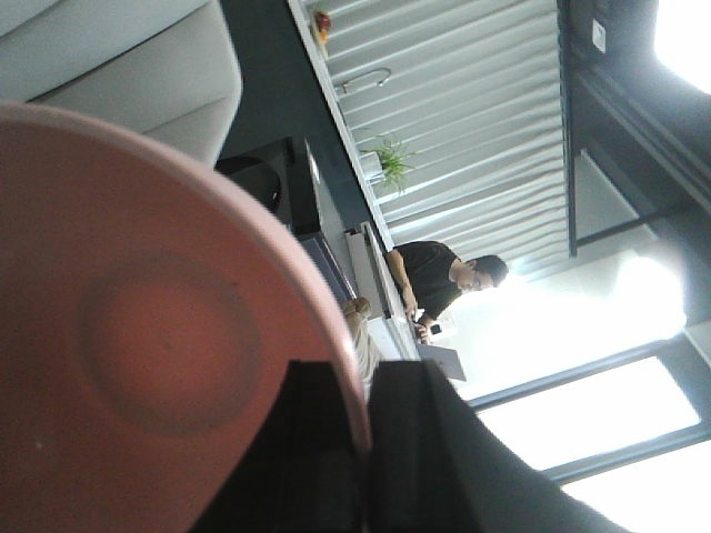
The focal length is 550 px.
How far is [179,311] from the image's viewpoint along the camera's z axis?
0.16 metres

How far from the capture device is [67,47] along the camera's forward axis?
36.23 inches

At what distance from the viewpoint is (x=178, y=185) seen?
0.399ft

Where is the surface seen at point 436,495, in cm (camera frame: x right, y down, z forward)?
(1.2, 3.6, 8.1)

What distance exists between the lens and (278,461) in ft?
0.28

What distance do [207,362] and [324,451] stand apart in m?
0.08

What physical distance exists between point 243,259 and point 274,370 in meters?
0.04

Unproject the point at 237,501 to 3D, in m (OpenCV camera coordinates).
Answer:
(-0.016, 0.034, 0.076)

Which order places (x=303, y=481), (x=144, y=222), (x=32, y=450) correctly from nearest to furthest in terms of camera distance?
(x=303, y=481)
(x=144, y=222)
(x=32, y=450)

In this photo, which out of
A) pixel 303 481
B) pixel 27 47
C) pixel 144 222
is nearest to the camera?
pixel 303 481

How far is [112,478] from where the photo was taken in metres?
0.16

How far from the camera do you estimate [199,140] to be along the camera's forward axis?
1.03 metres

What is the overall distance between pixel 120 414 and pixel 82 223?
63mm

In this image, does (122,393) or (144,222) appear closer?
(144,222)

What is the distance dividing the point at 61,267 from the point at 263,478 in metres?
0.10

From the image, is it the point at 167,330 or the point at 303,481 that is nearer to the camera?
the point at 303,481

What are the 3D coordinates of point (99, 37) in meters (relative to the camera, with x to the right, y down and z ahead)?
(-0.427, -0.366, 0.934)

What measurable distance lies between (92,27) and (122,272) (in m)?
0.93

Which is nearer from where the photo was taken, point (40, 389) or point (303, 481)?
point (303, 481)

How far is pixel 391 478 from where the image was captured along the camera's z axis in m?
0.09

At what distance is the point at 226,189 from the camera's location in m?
0.10

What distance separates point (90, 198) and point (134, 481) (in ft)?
0.28

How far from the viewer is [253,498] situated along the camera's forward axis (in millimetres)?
76
